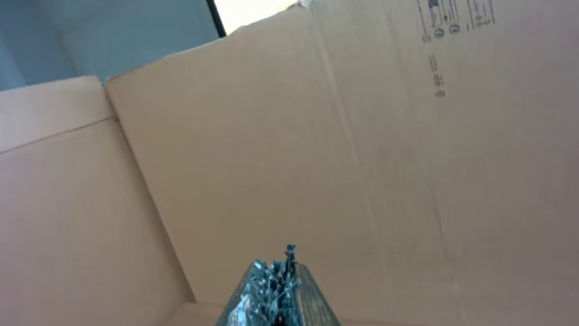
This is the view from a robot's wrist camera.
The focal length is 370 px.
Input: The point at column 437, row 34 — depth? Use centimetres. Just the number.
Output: 60.0
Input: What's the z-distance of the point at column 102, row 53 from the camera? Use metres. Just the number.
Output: 3.389
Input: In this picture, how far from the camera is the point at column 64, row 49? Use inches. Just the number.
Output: 142.1
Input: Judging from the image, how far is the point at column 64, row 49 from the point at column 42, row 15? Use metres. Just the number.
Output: 0.383
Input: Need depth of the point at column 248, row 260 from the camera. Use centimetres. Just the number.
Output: 104.6
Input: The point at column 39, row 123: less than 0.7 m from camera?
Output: no
